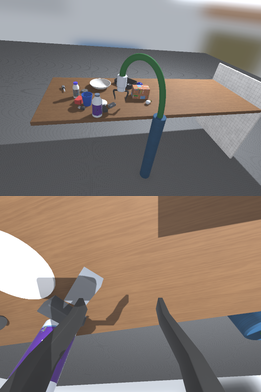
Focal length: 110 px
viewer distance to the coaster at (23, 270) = 5 inches.
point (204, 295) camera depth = 7 inches.
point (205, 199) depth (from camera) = 4 inches.
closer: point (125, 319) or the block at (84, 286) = The block at (84, 286).
